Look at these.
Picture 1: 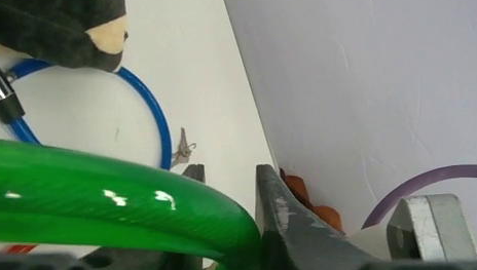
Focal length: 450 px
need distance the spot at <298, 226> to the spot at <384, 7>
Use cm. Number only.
77.1
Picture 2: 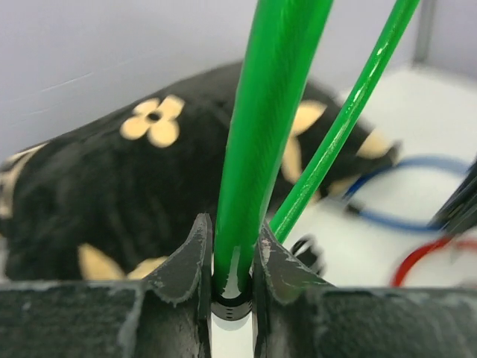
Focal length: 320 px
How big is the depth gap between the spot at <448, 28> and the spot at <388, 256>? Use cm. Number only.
38.8
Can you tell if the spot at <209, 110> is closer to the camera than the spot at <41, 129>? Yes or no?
Yes
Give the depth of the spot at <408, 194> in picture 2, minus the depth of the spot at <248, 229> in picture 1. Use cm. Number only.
44.3
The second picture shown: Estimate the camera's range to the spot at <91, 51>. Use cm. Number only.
59.6
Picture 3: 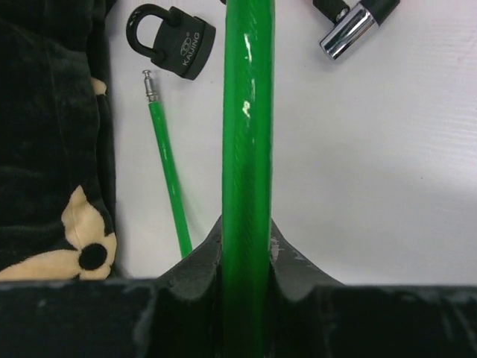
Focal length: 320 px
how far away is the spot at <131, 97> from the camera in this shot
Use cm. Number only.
37.8
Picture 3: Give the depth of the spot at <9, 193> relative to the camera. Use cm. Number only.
30.9
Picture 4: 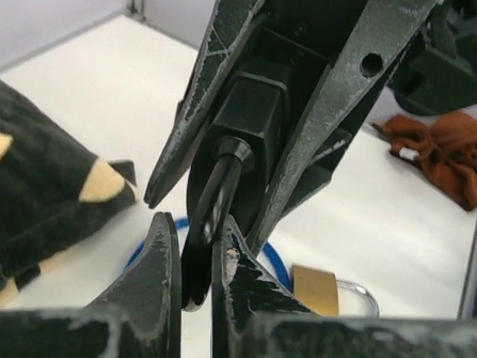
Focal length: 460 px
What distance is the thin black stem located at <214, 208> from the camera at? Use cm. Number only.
12.8
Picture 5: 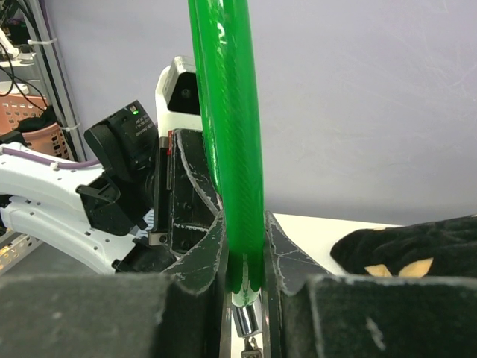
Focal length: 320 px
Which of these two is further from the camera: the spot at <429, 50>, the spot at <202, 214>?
spot at <429, 50>
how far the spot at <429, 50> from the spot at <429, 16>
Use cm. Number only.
5.6
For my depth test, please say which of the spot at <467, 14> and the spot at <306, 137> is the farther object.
spot at <306, 137>
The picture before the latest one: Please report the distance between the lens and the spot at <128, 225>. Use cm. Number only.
52.9
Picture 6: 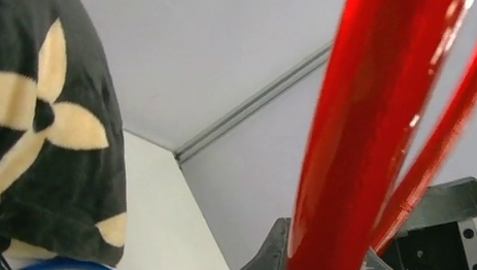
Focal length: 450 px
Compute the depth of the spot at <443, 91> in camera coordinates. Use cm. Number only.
92.7
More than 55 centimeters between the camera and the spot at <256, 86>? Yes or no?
Yes
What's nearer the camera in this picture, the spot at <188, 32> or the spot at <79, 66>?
spot at <79, 66>
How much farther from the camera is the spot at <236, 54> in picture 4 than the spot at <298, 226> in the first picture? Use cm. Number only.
7.4
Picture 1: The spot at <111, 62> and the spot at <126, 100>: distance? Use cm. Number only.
8.6
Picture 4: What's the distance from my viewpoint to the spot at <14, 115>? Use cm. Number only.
40.7
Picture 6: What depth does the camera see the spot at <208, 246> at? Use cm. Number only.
89.9
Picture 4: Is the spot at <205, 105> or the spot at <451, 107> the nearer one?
spot at <205, 105>
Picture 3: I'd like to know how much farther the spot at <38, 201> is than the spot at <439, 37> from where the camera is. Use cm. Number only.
10.1
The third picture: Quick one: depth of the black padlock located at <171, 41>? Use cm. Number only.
28.3
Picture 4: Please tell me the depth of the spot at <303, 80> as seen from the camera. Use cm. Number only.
19.3
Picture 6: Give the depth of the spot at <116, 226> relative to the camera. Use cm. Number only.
53.8
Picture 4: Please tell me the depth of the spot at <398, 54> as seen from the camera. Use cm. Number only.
17.0
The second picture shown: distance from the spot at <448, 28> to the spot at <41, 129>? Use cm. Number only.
101.2
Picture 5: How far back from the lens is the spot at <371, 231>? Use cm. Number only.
61.2
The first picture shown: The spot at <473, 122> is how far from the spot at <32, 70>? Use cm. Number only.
66.9
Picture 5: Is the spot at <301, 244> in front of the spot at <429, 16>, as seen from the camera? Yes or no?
No
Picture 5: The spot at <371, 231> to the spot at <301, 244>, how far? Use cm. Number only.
14.8
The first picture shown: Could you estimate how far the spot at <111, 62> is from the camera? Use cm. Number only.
45.5
